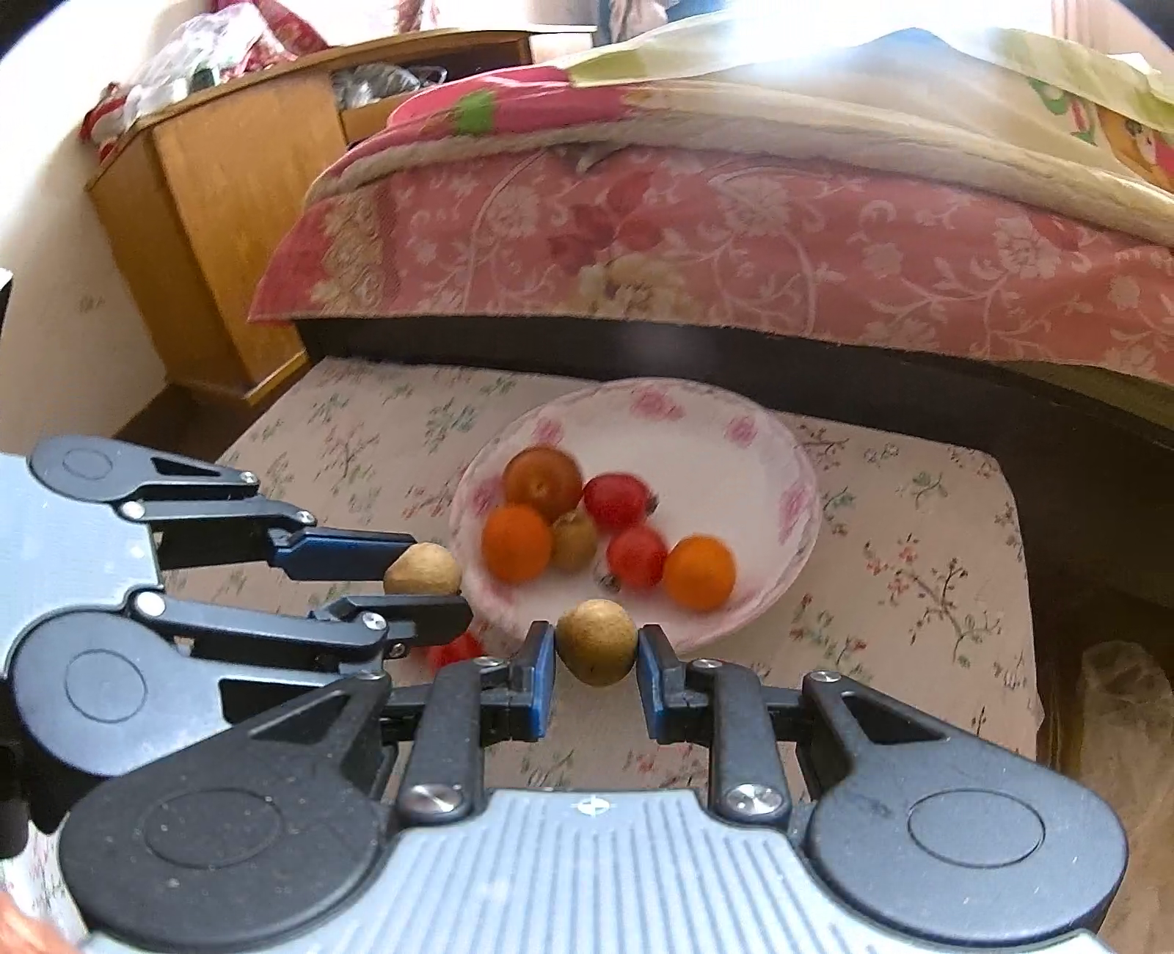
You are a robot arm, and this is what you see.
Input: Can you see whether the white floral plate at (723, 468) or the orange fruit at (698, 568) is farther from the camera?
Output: It's the white floral plate.
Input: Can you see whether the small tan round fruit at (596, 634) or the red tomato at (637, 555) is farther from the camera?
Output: It's the red tomato.
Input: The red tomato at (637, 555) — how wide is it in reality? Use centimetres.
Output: Around 2.7 centimetres, I'd say.
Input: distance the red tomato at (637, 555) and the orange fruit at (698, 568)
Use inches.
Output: Roughly 1.1 inches in a straight line.
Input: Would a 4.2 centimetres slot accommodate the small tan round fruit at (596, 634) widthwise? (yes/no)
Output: yes
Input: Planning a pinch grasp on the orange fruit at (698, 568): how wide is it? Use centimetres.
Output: About 3.1 centimetres across.
